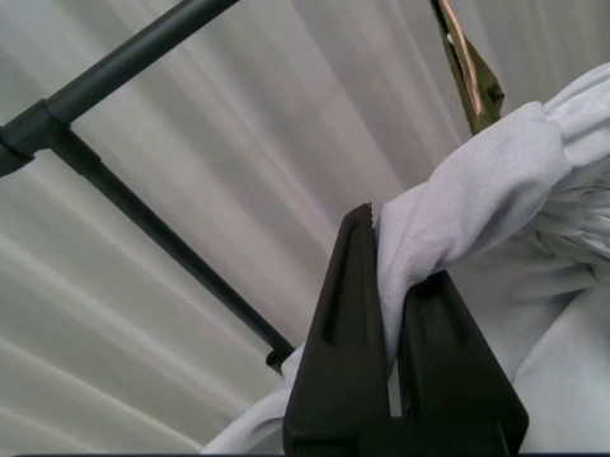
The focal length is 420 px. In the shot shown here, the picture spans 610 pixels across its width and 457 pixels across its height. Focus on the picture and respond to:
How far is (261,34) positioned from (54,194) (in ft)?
1.728

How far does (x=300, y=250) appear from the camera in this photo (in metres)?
1.174

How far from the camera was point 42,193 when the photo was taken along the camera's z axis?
857mm

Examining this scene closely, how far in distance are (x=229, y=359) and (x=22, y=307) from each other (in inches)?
21.78

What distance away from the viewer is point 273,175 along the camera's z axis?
1027 millimetres

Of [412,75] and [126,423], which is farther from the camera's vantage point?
[126,423]

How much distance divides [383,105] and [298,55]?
249 millimetres

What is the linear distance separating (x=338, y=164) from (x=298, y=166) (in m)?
0.112

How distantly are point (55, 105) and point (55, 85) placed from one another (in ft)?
1.478

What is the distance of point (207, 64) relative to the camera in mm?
840

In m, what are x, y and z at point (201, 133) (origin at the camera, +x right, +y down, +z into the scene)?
(-0.225, -0.205, 0.915)

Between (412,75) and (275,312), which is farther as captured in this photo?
(275,312)

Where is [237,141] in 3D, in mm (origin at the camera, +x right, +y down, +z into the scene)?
(-155, -197, 952)

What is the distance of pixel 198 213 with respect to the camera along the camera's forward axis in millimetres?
1020

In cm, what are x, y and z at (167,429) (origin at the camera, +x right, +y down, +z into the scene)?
(-42.9, 62.7, 131.3)

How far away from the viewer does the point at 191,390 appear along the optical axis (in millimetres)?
1287

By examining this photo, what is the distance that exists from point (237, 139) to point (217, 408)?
895mm

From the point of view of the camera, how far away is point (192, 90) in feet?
2.824

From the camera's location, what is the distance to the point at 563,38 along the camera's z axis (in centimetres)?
105.6

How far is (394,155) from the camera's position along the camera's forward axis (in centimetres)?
109.1
